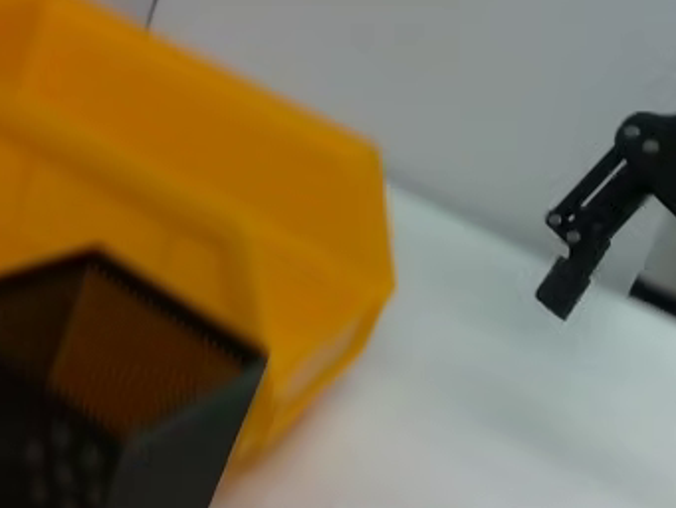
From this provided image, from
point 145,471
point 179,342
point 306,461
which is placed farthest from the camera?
point 306,461

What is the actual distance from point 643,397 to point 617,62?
25.0cm

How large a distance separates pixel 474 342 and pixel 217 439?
333 mm

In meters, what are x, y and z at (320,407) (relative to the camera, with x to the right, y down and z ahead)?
(-0.008, 0.072, 0.571)

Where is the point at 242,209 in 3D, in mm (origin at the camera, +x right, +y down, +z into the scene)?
(-45, -21, 576)

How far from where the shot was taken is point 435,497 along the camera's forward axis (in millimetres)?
538

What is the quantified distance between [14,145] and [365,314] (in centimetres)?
17.4

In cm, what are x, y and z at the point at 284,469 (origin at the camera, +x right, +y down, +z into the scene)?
(-2.2, 9.1, 51.8)

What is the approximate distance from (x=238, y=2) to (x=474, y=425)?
0.42 metres

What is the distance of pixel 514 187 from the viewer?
2.848ft

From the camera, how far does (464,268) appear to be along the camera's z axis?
77.1cm

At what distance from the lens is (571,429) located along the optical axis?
635 millimetres

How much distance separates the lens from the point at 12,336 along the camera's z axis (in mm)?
383

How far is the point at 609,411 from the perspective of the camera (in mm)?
667

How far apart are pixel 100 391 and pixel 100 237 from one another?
0.245 ft

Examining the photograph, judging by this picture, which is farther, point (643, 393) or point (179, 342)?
point (643, 393)

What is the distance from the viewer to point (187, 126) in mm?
574

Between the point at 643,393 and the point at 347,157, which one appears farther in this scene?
the point at 643,393

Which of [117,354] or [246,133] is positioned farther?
[246,133]

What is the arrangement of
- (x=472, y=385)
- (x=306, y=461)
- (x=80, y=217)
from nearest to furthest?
(x=80, y=217)
(x=306, y=461)
(x=472, y=385)

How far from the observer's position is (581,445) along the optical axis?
24.52 inches

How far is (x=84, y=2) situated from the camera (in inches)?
22.84

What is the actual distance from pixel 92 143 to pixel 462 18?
1.479 feet
